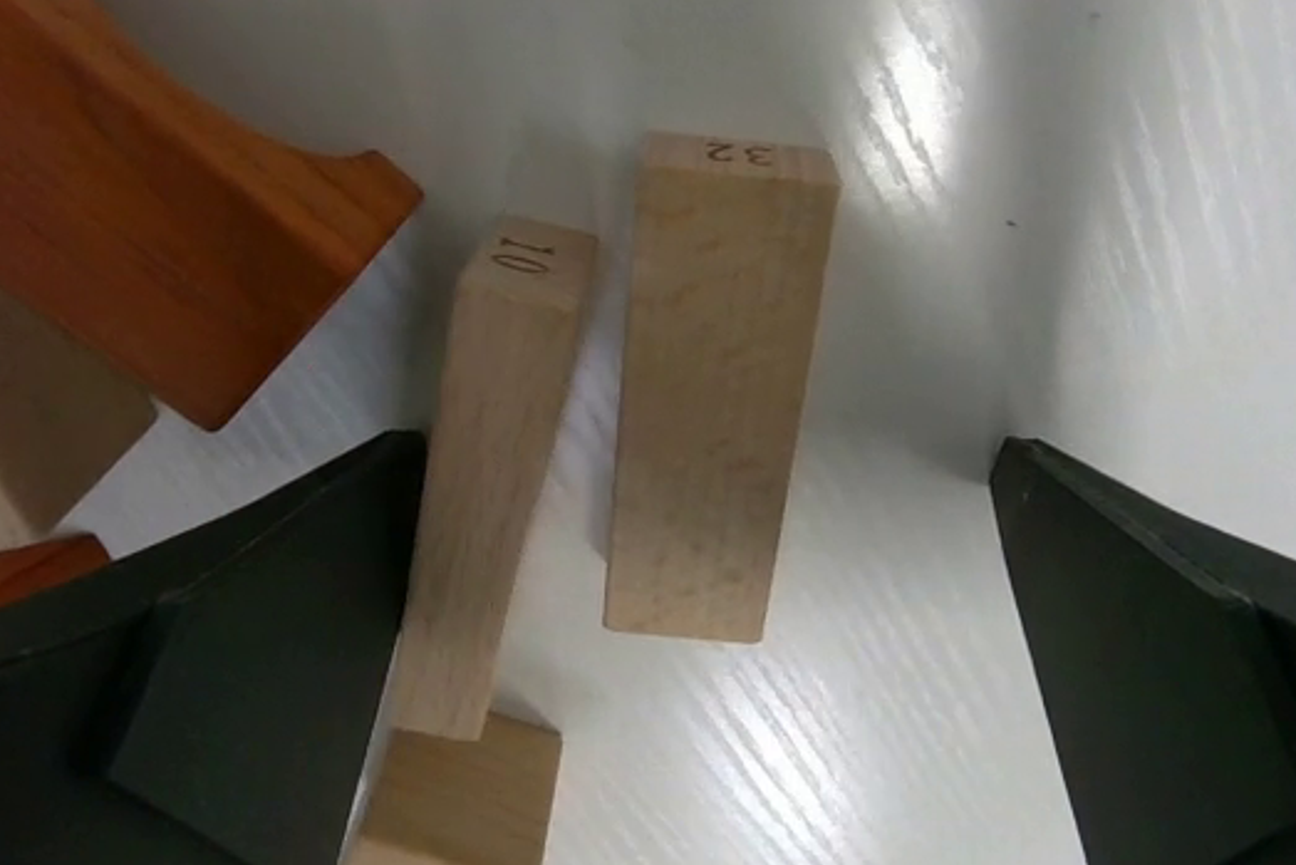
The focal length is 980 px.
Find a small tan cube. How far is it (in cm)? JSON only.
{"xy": [447, 826], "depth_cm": 15.5}
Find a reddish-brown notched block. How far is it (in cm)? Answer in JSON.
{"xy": [135, 157], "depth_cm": 10.0}
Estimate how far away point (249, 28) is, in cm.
12.2
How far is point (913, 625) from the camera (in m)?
0.165
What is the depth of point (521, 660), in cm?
16.9
